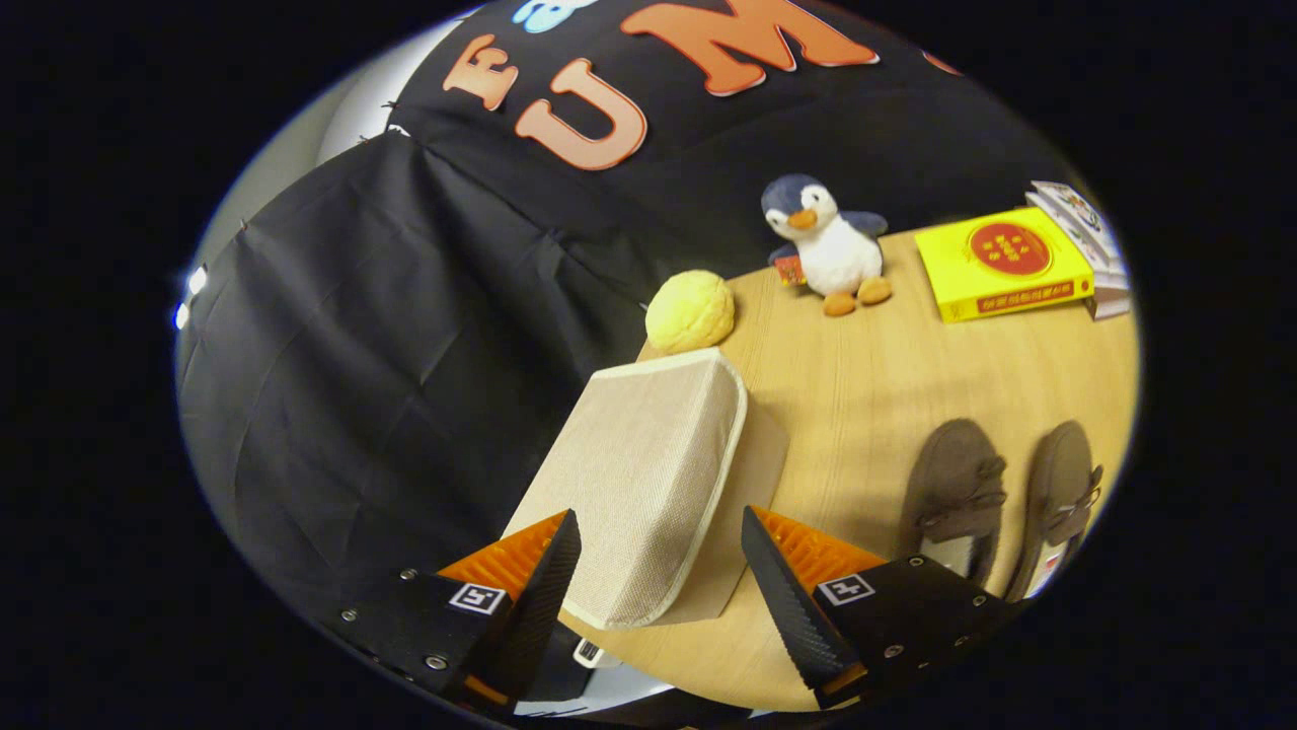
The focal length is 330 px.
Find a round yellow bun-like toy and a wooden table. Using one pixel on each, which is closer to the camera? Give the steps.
Round yellow bun-like toy: at (691, 309), depth ≈ 49.5 cm
Wooden table: at (871, 385), depth ≈ 32.5 cm
Comparison: 32.5 < 49.5
Answer: wooden table
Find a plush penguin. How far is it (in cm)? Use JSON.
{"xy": [826, 243], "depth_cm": 36.3}
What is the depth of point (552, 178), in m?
0.710
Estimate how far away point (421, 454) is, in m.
0.624
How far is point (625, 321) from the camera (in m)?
1.030
